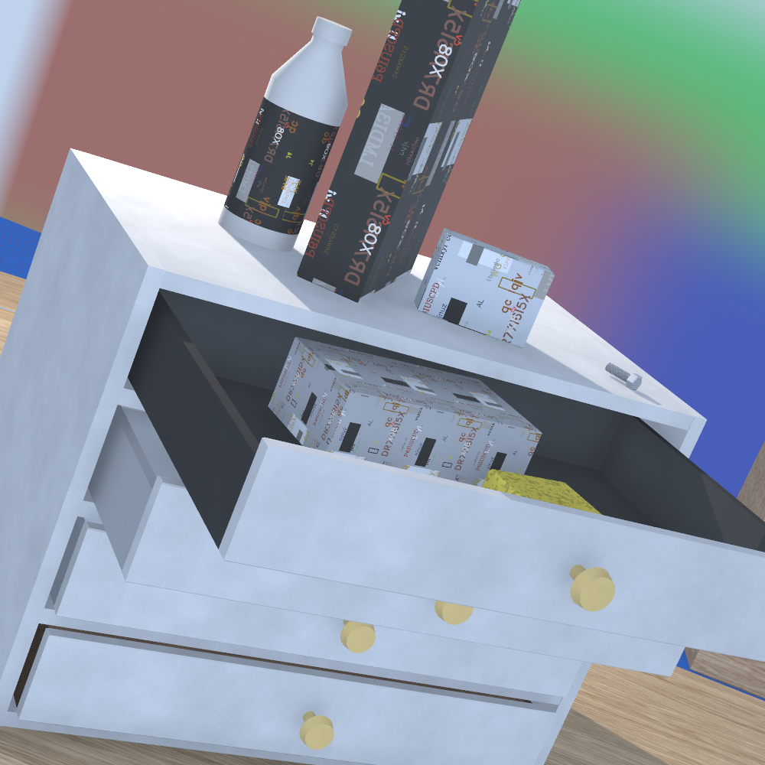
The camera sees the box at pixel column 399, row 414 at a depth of 1.07 m.
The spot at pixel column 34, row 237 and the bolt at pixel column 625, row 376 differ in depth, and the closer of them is the bolt at pixel column 625, row 376.
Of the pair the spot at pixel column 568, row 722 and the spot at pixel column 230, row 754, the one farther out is the spot at pixel column 568, row 722.
